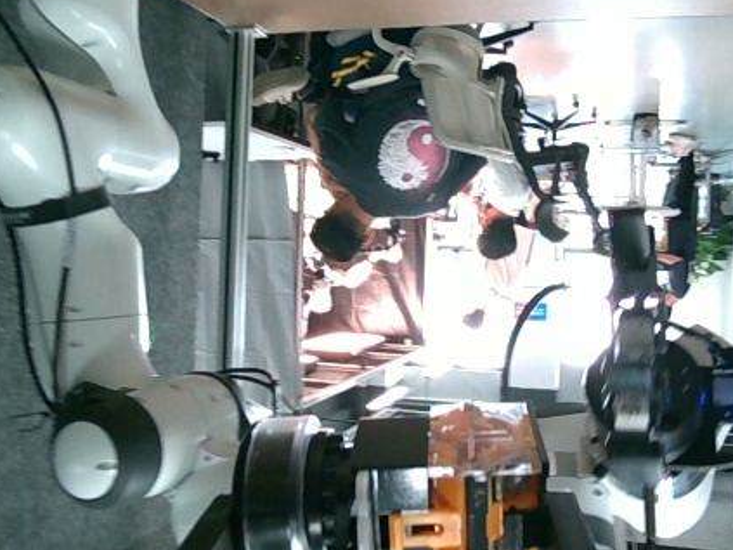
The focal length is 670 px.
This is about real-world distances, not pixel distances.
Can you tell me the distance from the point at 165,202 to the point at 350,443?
137.3 centimetres

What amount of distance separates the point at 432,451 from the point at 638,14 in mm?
1312

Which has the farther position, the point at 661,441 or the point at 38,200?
the point at 38,200

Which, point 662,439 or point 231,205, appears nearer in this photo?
point 662,439

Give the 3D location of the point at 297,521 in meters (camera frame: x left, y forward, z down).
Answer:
(0.014, 0.142, 0.051)

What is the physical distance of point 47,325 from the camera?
63.5 cm

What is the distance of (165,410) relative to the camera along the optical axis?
1.938 ft

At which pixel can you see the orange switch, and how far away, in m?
(465,521), 0.137 m

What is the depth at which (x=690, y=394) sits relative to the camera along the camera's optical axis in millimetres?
350

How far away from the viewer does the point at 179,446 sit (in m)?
0.581

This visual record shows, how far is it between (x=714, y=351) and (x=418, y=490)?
0.924 feet

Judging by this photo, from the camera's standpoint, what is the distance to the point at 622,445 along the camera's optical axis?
358 mm

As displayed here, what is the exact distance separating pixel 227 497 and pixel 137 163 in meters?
0.669

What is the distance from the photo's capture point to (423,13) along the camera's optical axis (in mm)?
1300

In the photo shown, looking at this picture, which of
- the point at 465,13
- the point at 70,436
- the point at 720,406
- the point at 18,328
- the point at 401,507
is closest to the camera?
the point at 401,507

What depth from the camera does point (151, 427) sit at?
56.9 cm

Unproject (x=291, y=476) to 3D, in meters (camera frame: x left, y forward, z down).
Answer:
(0.015, 0.145, 0.043)

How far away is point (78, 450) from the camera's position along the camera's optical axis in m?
0.561
